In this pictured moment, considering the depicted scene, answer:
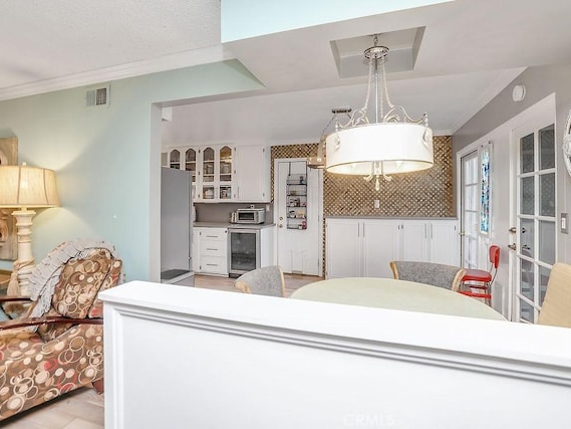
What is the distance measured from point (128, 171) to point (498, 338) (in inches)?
96.4

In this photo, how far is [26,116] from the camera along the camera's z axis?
2680 millimetres

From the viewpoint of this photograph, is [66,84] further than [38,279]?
Yes

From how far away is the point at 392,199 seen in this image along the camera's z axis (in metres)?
4.66

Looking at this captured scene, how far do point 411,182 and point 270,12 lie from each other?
3.88 m

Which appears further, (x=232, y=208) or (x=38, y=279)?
(x=232, y=208)

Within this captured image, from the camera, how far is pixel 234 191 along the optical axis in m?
5.16

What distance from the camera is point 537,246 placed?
205 cm

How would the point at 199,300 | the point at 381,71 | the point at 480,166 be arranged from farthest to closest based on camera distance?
the point at 480,166 → the point at 381,71 → the point at 199,300

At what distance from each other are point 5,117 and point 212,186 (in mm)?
2854

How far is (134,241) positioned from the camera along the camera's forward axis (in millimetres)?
2282

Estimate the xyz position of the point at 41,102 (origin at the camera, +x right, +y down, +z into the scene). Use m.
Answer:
(-2.14, -0.98, 2.61)

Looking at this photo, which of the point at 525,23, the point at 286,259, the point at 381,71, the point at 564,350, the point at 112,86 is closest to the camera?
the point at 564,350

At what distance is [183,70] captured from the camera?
83.0 inches

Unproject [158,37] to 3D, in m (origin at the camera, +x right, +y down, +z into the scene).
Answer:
(-0.80, -1.12, 1.86)

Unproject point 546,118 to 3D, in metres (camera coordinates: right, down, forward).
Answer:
(1.75, -0.64, 1.89)

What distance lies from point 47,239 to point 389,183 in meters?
4.41

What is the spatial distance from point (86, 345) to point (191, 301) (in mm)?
1476

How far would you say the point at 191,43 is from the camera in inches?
75.6

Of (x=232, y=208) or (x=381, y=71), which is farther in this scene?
(x=232, y=208)

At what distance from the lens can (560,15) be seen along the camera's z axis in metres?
1.11

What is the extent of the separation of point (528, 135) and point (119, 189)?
125 inches

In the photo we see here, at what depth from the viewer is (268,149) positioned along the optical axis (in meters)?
5.10
